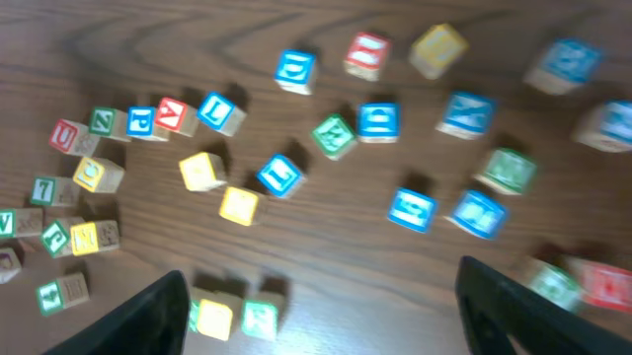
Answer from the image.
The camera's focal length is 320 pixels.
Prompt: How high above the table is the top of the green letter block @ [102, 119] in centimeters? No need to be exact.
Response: It reaches 3 centimetres.

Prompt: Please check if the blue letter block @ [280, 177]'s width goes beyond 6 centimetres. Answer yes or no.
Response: No.

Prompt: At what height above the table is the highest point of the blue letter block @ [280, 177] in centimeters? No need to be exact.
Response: It reaches 3 centimetres.

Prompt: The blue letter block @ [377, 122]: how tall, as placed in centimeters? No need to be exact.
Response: It's 3 centimetres tall.

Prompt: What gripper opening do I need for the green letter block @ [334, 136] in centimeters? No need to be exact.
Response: It measures about 3 centimetres.

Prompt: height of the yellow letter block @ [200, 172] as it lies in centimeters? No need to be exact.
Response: It stands 3 centimetres high.

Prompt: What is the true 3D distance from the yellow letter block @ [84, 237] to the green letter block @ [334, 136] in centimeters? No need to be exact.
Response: approx 28 centimetres

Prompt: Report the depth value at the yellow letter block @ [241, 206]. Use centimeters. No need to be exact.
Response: Roughly 30 centimetres.

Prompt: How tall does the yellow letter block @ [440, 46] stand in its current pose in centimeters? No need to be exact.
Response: It stands 3 centimetres high.

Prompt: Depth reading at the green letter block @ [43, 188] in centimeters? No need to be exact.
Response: It's roughly 34 centimetres from the lens.

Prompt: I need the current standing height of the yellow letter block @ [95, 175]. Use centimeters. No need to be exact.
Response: It's 3 centimetres tall.

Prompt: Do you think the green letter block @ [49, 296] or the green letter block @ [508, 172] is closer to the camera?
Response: The green letter block @ [508, 172] is the nearer one.

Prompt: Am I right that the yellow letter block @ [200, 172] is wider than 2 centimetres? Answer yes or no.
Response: Yes.

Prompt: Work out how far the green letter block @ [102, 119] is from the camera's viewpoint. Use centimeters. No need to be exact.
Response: Close to 34 centimetres.

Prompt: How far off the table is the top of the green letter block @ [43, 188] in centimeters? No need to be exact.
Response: Its top is 3 centimetres up.

